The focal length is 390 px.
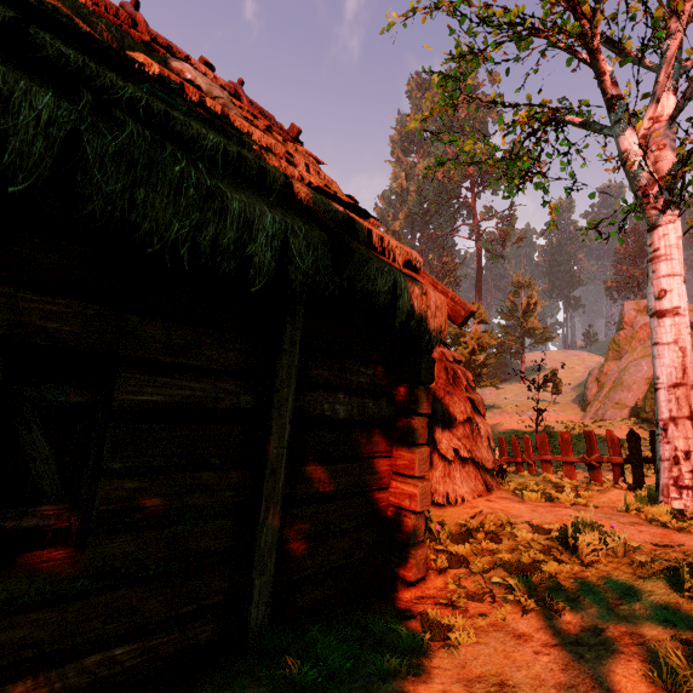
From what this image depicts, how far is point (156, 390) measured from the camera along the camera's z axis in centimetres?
277

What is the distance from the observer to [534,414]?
36.1m

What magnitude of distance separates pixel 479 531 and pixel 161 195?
212 inches

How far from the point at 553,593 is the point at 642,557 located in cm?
117

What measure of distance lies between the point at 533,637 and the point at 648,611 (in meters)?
1.06

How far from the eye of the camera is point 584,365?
61.6m

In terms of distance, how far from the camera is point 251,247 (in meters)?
2.87

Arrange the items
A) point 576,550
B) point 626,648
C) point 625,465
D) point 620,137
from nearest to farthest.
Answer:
point 626,648, point 576,550, point 620,137, point 625,465

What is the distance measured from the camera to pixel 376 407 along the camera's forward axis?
4507 mm

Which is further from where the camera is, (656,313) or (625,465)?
(625,465)

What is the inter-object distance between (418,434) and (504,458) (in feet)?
25.9

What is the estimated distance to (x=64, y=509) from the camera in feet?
8.06

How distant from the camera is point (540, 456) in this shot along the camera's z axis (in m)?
10.4

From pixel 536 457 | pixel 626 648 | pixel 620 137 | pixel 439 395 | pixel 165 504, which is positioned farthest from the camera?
pixel 536 457

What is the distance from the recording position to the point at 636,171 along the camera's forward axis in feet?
26.2

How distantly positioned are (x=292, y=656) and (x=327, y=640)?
33 cm

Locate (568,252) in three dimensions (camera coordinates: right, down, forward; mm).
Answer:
(44589, -18855, 78454)

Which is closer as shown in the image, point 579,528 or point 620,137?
point 579,528

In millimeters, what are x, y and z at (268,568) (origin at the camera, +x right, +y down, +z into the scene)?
(-668, 1894, 3284)

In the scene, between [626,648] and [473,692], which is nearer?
[473,692]

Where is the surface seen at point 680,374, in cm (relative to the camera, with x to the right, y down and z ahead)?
(626, 53, 733)

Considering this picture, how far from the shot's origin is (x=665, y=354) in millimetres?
7511

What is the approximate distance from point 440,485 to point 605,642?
3.16 metres
